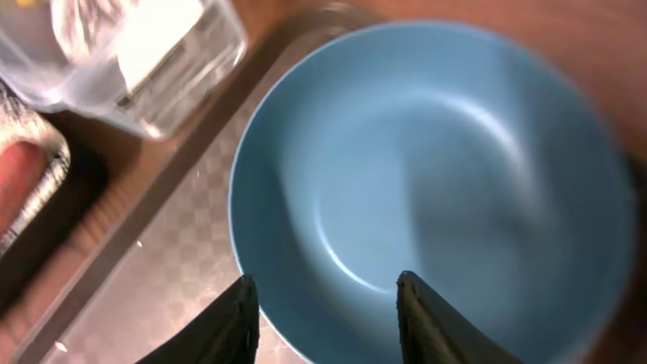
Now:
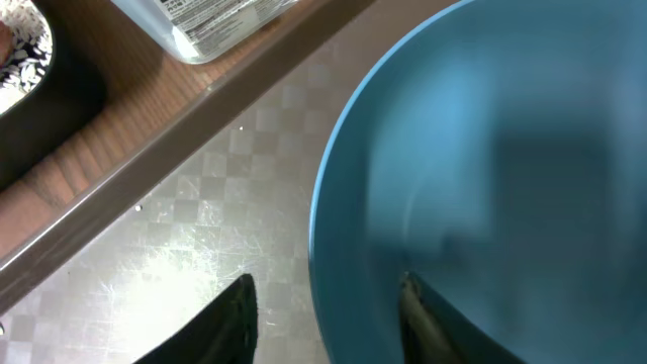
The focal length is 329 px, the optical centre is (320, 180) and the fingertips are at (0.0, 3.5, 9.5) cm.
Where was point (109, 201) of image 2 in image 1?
[119, 242]
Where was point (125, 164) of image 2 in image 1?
[125, 213]
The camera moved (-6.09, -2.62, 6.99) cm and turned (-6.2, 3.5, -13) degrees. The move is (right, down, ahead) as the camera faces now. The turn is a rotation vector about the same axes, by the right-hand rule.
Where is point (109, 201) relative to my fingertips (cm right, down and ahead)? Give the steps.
In image 1: (119, 242)
Lens distortion: small
Without the rotation = (119, 242) rotated by (6.2, -3.5, 13) degrees = (87, 157)
Disparity in y = 157 − 201 = -44 px
Pixels from centre = 157 − 180 = -23 px
Depth = (focal length × move down − pixels from centre × move ahead) ÷ disparity = (329 × (-2.62) − (-23) × 6.99) ÷ (-44) = (-861.98 − (-160.77)) ÷ (-44) = -701.21 ÷ (-44) = 15.9 cm
Right of the camera = (x − centre x) × depth ÷ focal length = (109 − 320) × 15.9 ÷ 329 = -10.2 cm
Down from the camera = (y − centre y) × depth ÷ focal length = (201 − 180) × 15.9 ÷ 329 = 1.0 cm
From the fingertips = (right, down, depth) − fingertips = (-10.2, 1.0, 15.9) − (0.0, 3.5, 9.5) = (-10.2, -2.5, 6.4) cm
Would closing now pinch that exact spot? no
